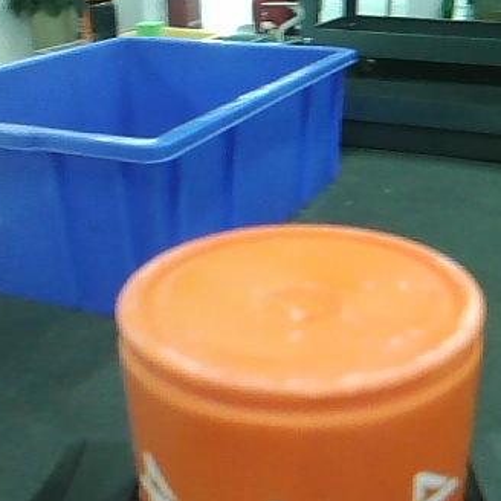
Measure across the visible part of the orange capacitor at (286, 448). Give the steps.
Actual size ≈ 4.0 cm
Opposite edges: (135, 448), (469, 448)
Size in pixels = 469 - 135 = 334 px
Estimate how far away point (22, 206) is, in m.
0.659
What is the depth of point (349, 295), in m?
0.095
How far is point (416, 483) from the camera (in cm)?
8.4
